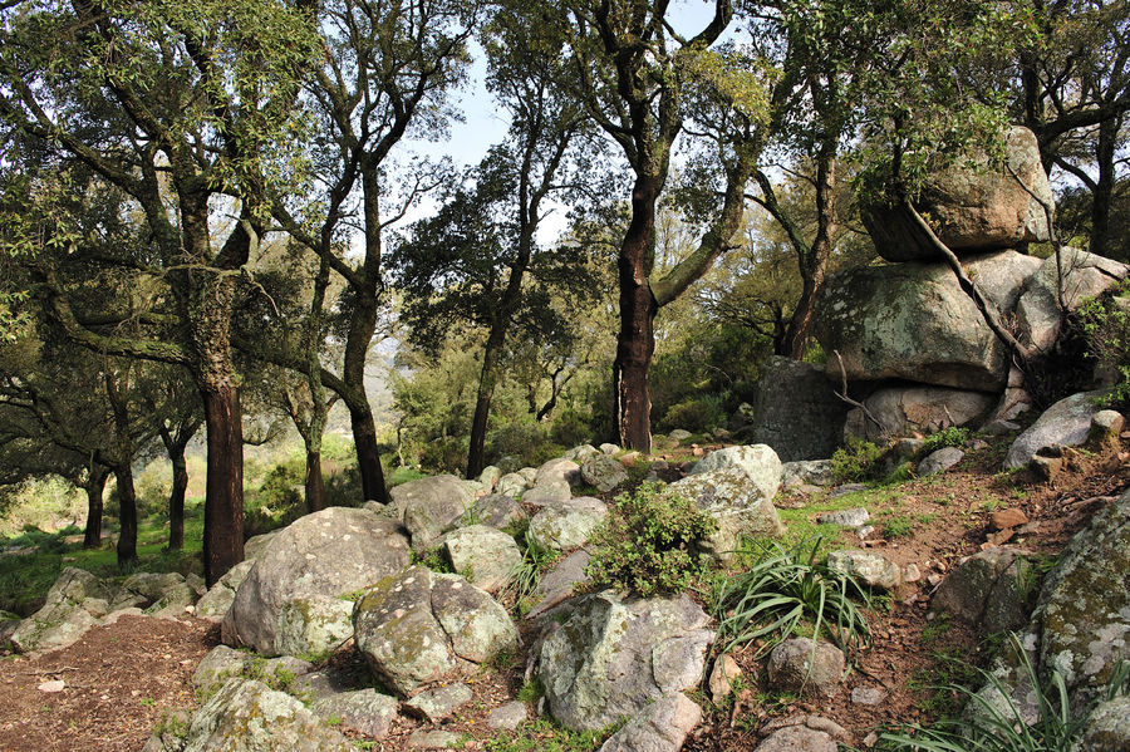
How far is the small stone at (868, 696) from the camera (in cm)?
489.5
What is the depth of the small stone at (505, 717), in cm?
611.3
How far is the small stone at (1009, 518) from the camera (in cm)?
626.6
